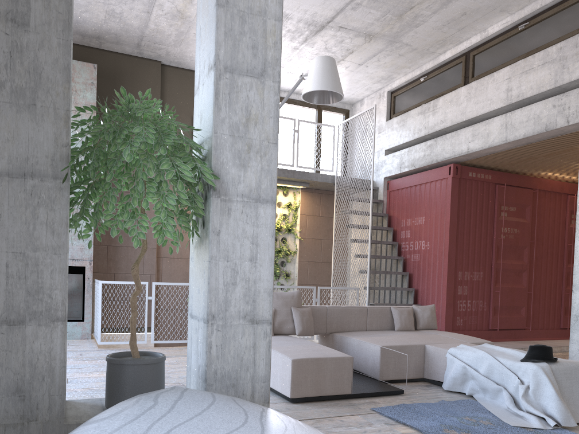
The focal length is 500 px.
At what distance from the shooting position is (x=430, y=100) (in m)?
9.55

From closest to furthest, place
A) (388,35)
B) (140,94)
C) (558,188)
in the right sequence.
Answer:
(140,94) < (388,35) < (558,188)

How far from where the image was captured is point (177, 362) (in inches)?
251

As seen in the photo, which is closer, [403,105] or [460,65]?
[460,65]

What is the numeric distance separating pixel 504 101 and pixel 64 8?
6.73 meters

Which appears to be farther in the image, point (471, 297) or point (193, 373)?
point (471, 297)

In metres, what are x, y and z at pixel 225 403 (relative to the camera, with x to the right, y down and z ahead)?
(-0.28, 0.81, 2.12)

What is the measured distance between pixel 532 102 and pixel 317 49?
12.1ft

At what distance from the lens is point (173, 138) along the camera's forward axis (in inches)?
109

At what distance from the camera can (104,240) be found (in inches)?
363

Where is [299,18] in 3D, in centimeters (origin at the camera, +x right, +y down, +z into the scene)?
(15, -300, 828)

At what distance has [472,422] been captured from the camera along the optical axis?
3868 mm

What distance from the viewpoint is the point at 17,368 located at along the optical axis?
243 cm

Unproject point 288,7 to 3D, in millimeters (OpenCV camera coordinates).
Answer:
(-8, -3045, 7960)

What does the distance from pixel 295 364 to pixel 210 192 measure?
7.04 feet

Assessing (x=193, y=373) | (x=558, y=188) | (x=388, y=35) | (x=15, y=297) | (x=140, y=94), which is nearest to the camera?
(x=15, y=297)

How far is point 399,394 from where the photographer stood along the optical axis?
4.88 m

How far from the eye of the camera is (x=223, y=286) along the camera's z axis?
290 centimetres

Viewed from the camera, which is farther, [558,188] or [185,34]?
[558,188]

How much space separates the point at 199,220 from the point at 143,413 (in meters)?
1.43

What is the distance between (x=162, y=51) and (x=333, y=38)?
3104mm

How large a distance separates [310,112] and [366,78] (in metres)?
1.57

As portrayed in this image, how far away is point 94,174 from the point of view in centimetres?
256
